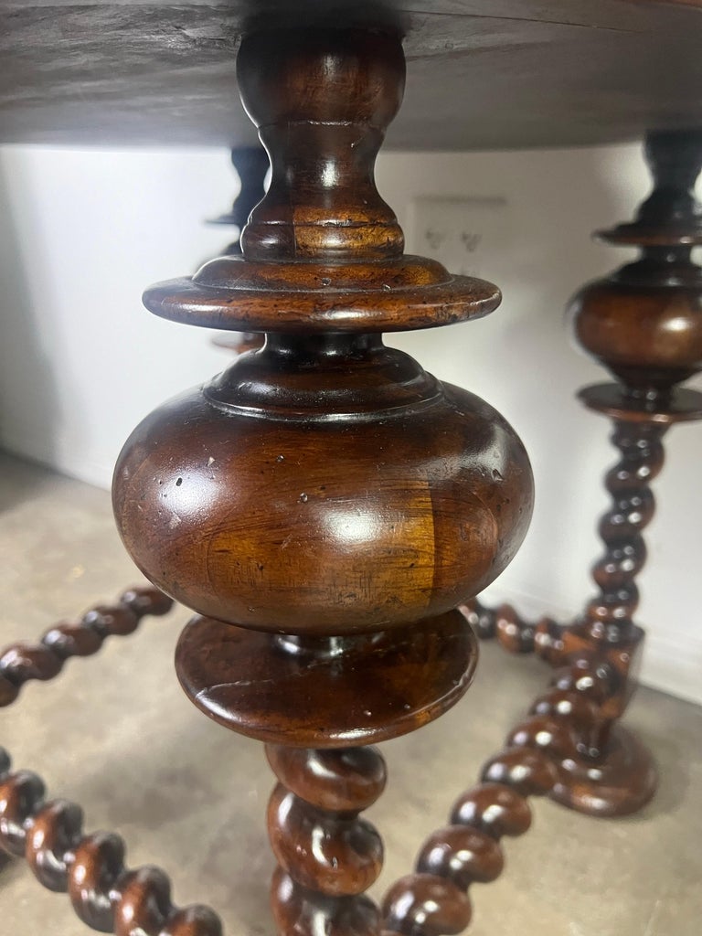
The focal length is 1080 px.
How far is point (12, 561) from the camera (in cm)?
159.9
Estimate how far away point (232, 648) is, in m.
0.761
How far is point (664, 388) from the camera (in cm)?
101.4
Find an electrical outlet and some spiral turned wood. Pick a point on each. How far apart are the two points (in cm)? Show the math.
Electrical outlet: at (460, 232), depth ≈ 129.1 cm
Spiral turned wood: at (624, 530), depth ≈ 110.2 cm
Difference in the image plane ≈ 37.4 cm
Depth difference = 129.1 − 110.2 = 18.9 cm
Distance = √(difference in the image plane² + depth difference²) = √(37.4² + 18.9²) = 41.9 cm
